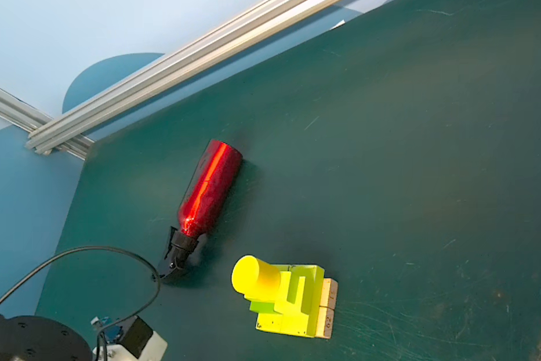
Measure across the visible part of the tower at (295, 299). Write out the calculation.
Physical span ≈ 9.4 cm
Edge pixels: (235, 290), (335, 305)
Apparent span = √((335 - 235)² + (305 - 290)²) = 101 px
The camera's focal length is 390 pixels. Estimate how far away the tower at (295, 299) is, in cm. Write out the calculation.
Depth = focal length × physical span / apparent span = 390 × 9.4 / 101 = 36.3 cm
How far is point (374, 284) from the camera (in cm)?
35.7
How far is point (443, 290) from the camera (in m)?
0.32
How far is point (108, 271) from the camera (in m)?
0.61
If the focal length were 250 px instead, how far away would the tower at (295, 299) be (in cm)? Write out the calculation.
Depth = focal length × physical span / apparent span = 250 × 9.4 / 101 = 23.3 cm
